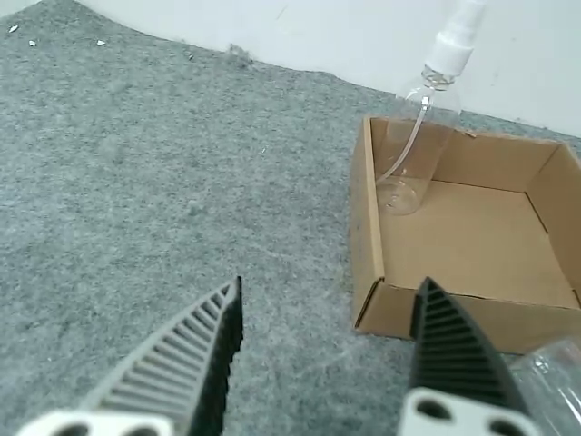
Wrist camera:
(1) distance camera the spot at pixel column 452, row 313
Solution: 0.11 meters
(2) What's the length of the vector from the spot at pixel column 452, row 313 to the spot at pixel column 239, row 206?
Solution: 0.20 meters
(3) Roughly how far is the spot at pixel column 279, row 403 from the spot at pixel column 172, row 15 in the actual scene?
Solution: 0.45 meters
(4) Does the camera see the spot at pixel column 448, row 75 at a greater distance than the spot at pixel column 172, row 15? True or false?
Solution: false
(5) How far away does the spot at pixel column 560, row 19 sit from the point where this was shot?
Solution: 0.36 meters
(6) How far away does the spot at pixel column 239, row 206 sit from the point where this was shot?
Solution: 0.29 meters
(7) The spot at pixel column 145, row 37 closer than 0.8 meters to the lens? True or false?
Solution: true
